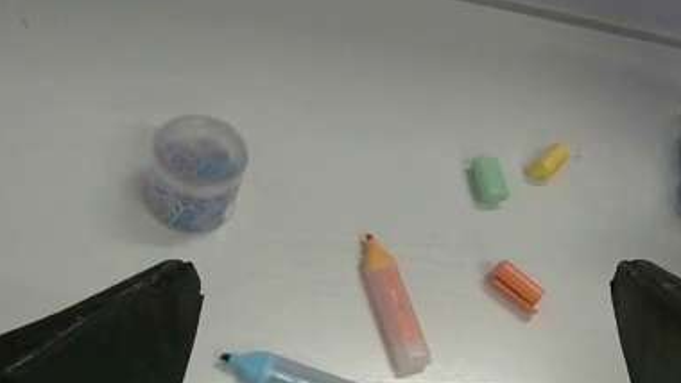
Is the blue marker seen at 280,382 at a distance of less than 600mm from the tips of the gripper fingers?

Yep.

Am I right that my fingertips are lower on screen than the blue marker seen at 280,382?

Nope.

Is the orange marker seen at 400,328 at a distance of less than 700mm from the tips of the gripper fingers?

Yep.

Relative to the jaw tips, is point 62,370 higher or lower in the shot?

Lower.

